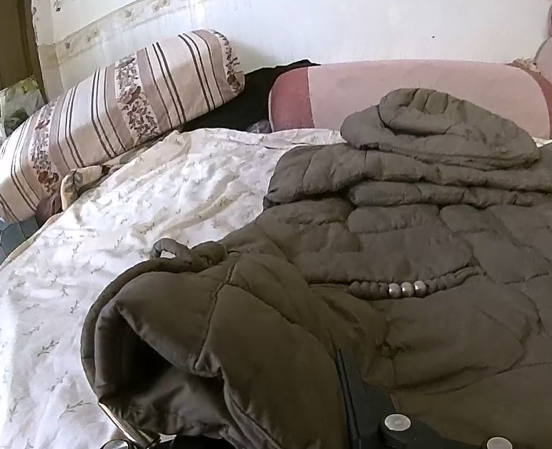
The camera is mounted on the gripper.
depth of the spot at pixel 375,92
Answer in millimeters. Reply in plain English. From the viewpoint of this photo, the spot at pixel 375,92 is 707 mm away.
closest to cam between the spot at pixel 250,153 and the olive-brown quilted hooded jacket located at 500,262? Reply in plain English. Between the spot at pixel 250,153 and the olive-brown quilted hooded jacket located at 500,262, the lens is nearest to the olive-brown quilted hooded jacket located at 500,262.
Camera-to-spot at pixel 77,402 range? Answer in millimeters. Reply in plain English. The spot at pixel 77,402 sits 179 mm from the camera.
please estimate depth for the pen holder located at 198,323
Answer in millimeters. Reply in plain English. I'd need a view that shows the pen holder, and this one doesn't.
